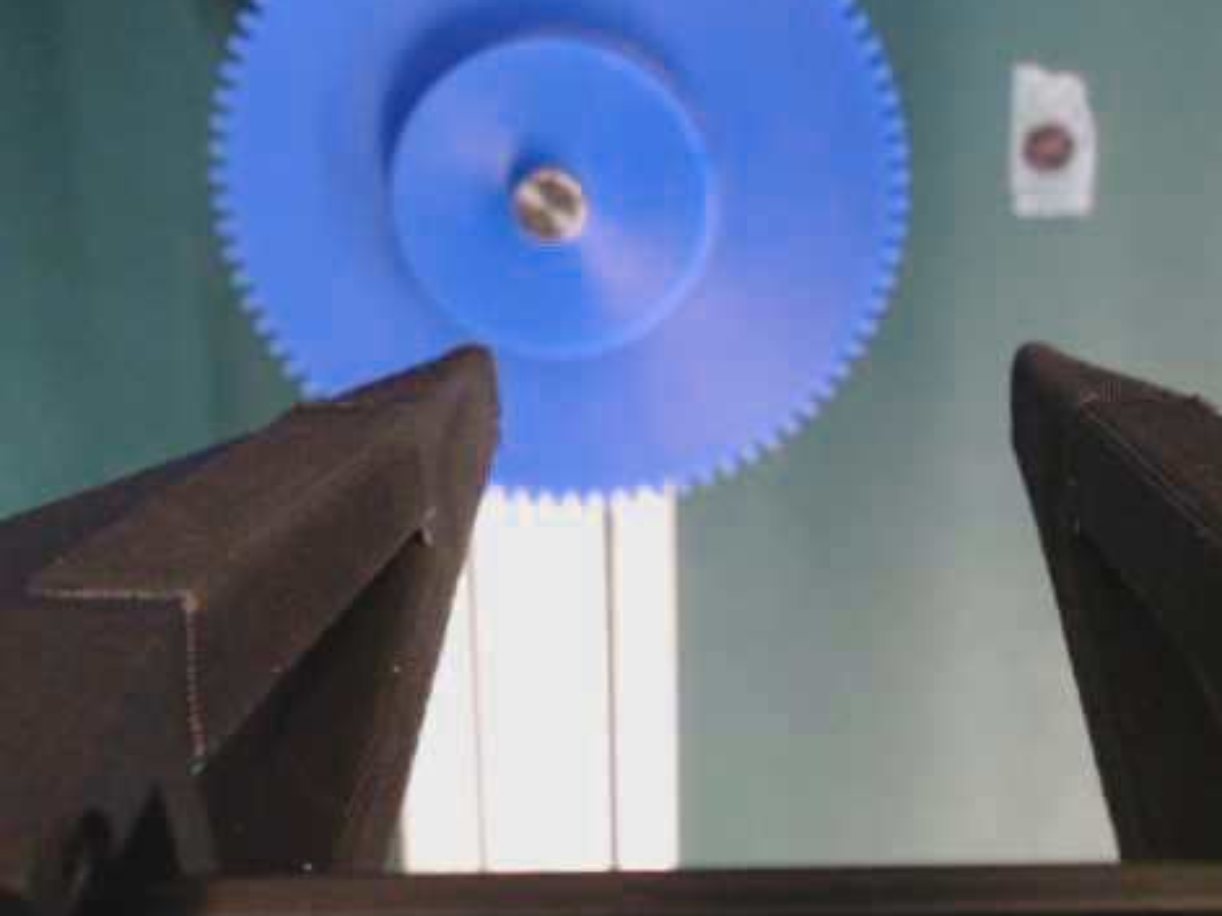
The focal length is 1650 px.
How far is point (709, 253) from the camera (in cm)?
30.3
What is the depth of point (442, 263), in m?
0.295
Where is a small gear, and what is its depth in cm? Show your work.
Position in the image: (561, 110)
Opposite edges: (249, 8), (884, 305)
Size in the image = √((884 − 249)² + (305 − 8)²) = 701 px
Physical size ≈ 12.7 cm
Depth = focal length × physical size ÷ size in the image = 1650 × 12.7 ÷ 701 = 29.9 cm
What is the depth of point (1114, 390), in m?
0.143
